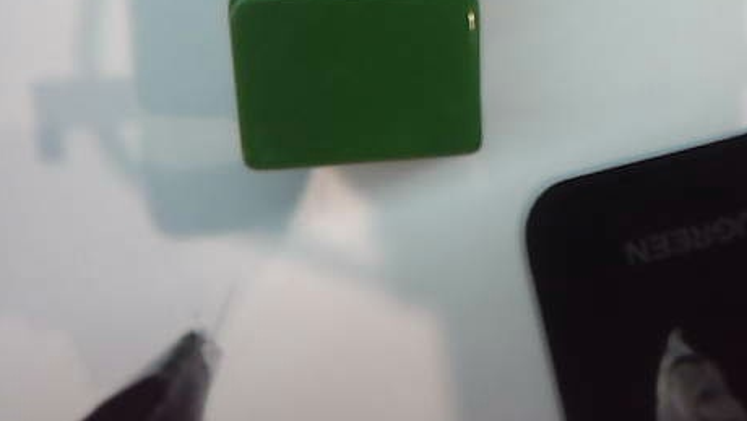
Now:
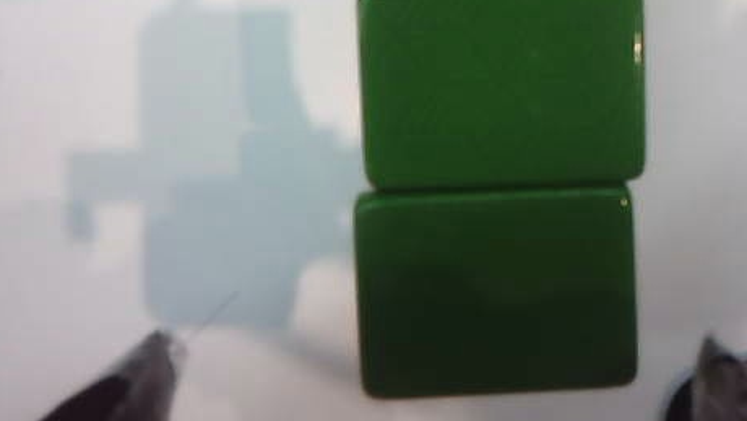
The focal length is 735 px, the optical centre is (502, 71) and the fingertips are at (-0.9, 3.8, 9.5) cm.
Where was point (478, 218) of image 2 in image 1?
[339, 9]
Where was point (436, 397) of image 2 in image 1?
[309, 164]
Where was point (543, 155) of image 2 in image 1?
out of view
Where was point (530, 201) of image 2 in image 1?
out of view
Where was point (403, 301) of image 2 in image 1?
[275, 81]
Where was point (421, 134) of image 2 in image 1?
out of view
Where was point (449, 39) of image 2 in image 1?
out of view
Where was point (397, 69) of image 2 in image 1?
out of view
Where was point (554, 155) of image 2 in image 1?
out of view
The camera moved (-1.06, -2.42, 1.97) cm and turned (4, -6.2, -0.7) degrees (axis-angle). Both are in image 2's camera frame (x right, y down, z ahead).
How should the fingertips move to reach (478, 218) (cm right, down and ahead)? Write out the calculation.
Match in image 1: (339, 9)
Lens distortion: small
Corrected for the turn = (339, 9) rotated by (-4, 6.2, 0.7) degrees = (422, 60)
Disparity in y = 60 - 218 = -158 px
Pixels from centre = 60 - 71 = -11 px
Depth = (focal length * move down - pixels from centre * move ahead) / disparity = (735 * (-2.42) - (-11) * 1.97) / (-158) = (-1778.7 - (-21.67)) / (-158) = -1757.03 / (-158) = 11.1 cm
Right of the camera = (x - centre x) * depth / focal length = (478 - 502) * 11.1 / 735 = -0.4 cm
Down from the camera = (y - centre y) * depth / focal length = (218 - 71) * 11.1 / 735 = 2.2 cm
Offset = (right, down, depth) - fingertips = (-0.4, 2.2, 11.1) - (-0.9, 3.8, 9.5) = (0.5, -1.6, 1.6) cm
Would closing now pinch that exact spot? no
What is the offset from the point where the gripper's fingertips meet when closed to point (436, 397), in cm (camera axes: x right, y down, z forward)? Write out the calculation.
Match in image 1: (309, 164)
Lens distortion: small
Corrected for the turn = (309, 164) rotated by (-4, 6.2, 0.7) degrees = (389, 212)
Disparity in y = 212 - 397 = -185 px
Pixels from centre = 212 - 71 = 141 px
Depth = (focal length * move down - pixels from centre * move ahead) / disparity = (735 * (-2.42) - 141 * 1.97) / (-185) = (-1778.7 - 277.77) / (-185) = -2056.47 / (-185) = 11.1 cm
Right of the camera = (x - centre x) * depth / focal length = (436 - 502) * 11.1 / 735 = -1.0 cm
Down from the camera = (y - centre y) * depth / focal length = (397 - 71) * 11.1 / 735 = 4.9 cm
Offset = (right, down, depth) - fingertips = (-1.0, 4.9, 11.1) - (-0.9, 3.8, 9.5) = (-0.1, 1.1, 1.6) cm
Would closing now pinch that exact spot? maybe
